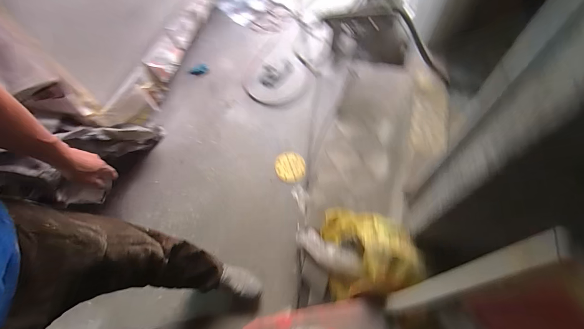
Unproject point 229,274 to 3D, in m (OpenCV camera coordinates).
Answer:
(-0.234, 0.410, 1.031)

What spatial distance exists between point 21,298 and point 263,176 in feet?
3.11

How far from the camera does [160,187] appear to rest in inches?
50.45

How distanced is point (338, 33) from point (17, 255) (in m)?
1.62

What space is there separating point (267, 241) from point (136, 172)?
2.355 feet

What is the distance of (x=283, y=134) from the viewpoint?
55.09 inches

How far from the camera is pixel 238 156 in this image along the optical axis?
1.37 metres

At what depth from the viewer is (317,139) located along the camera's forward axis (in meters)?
1.33

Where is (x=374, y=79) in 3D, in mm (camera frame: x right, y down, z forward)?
(374, -389, 1278)

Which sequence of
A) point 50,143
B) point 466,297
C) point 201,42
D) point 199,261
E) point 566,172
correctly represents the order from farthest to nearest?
point 201,42
point 199,261
point 566,172
point 50,143
point 466,297

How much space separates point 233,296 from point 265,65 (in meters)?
1.20

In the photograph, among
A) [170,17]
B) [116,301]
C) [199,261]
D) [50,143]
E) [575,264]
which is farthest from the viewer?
[170,17]

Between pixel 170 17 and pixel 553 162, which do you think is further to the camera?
pixel 170 17

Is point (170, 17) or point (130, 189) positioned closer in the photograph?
point (130, 189)

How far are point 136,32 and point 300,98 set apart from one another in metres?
0.83

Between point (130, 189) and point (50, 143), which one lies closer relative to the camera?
point (50, 143)

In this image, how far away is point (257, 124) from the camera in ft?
4.72

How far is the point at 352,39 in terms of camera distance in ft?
5.26

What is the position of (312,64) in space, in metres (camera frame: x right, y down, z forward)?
(0.116, -0.557, 1.556)

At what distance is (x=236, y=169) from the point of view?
52.81 inches

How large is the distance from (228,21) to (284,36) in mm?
387

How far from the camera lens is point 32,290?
432mm

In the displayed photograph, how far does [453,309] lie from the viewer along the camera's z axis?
43.9cm
